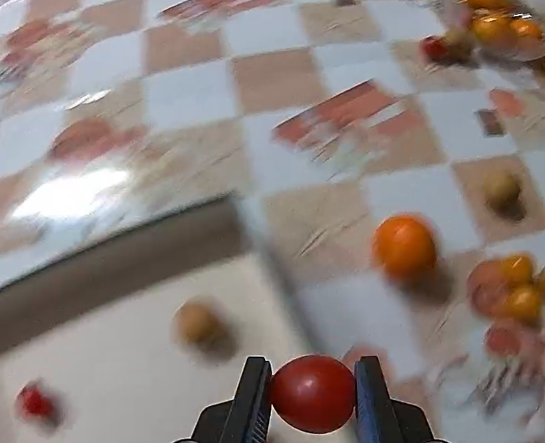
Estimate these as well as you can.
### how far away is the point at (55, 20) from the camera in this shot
35.8 cm.

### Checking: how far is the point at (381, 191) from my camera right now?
27.1 cm.

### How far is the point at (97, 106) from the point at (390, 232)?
23.3 cm.

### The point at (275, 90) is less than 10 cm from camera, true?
No.

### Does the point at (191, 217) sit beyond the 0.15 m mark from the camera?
Yes.

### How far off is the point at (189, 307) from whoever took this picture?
21.4 cm.

